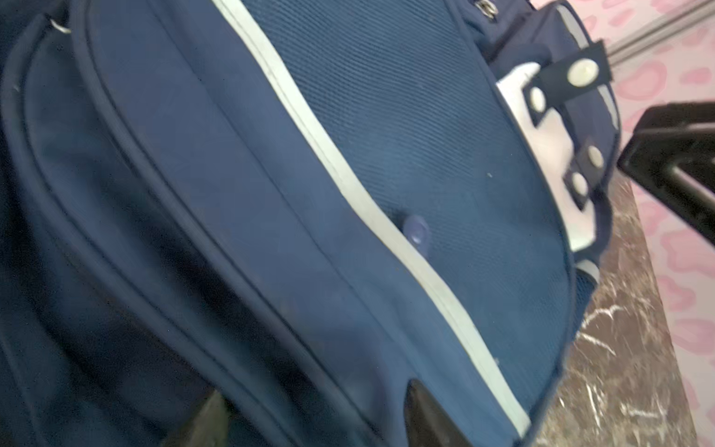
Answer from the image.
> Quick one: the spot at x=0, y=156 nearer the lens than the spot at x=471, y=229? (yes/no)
Yes
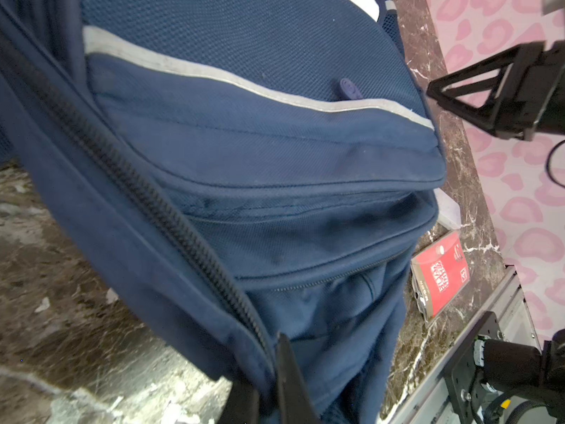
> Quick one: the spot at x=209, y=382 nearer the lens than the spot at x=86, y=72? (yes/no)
No
